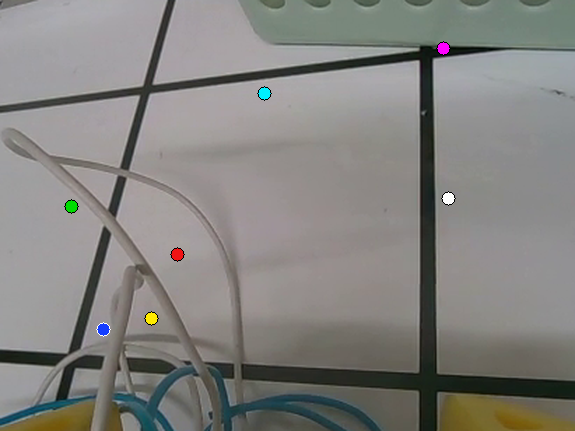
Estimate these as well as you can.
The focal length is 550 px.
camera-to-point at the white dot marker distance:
149 millimetres
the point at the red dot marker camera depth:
165 millimetres
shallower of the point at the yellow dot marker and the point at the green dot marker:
The point at the yellow dot marker
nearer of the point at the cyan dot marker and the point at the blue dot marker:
The point at the blue dot marker
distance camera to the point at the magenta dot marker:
172 millimetres
